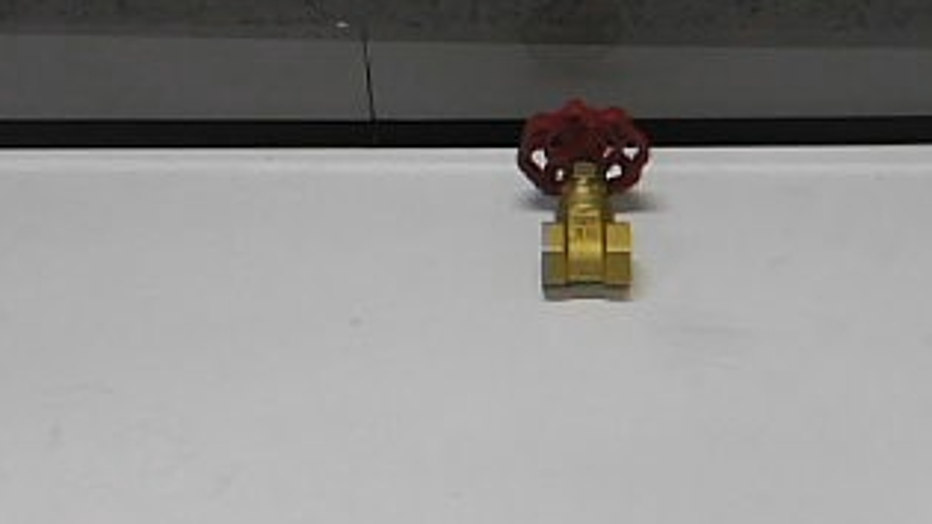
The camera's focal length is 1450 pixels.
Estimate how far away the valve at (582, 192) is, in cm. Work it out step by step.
Physical size: about 7.4 cm
Edges: (582, 102), (582, 291)
Size in pixels = 291 - 102 = 189 px
Depth = focal length * physical size / size in pixels = 1450 * 7.4 / 189 = 56.8 cm
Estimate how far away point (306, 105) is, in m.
0.61
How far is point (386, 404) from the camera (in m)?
0.50
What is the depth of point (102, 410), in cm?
48.6
